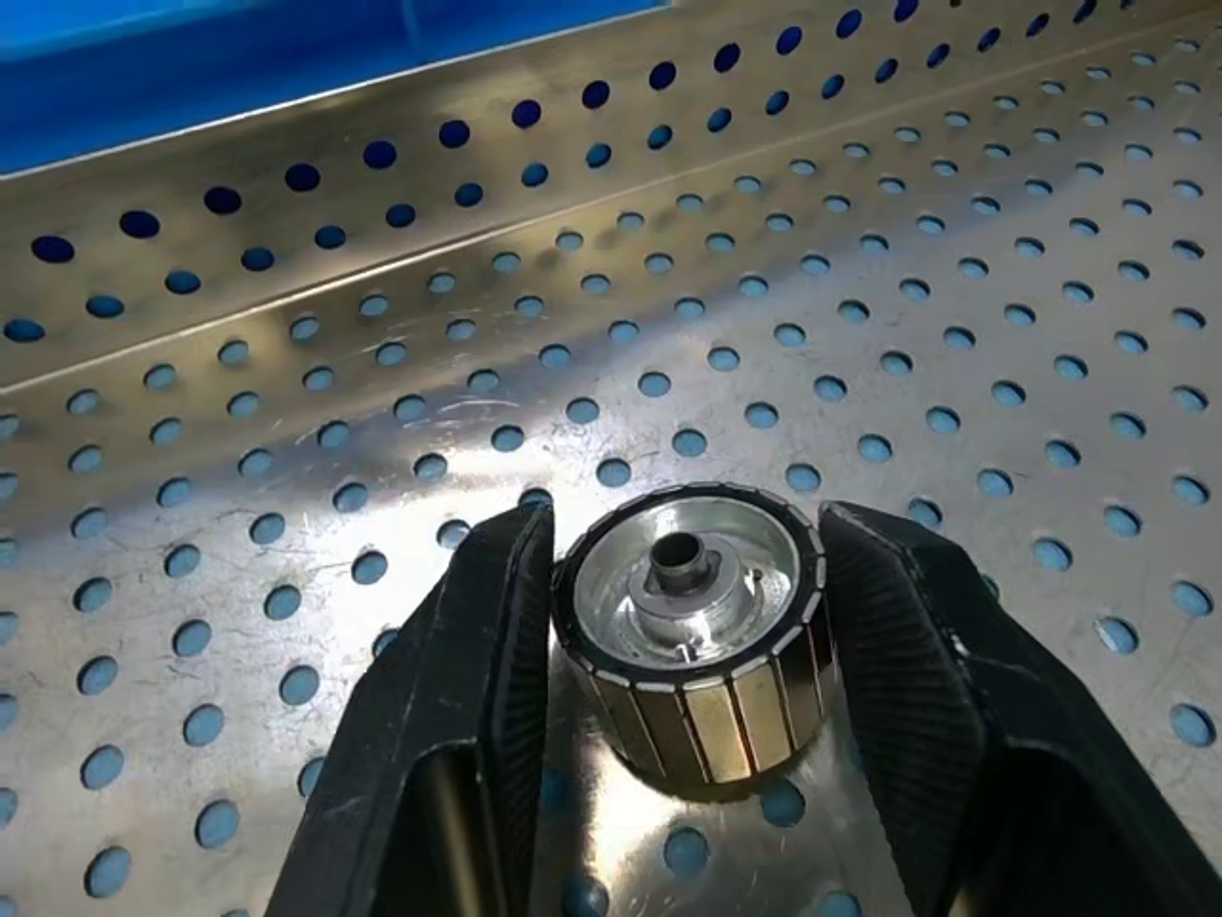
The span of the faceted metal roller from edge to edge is 3.3 cm.
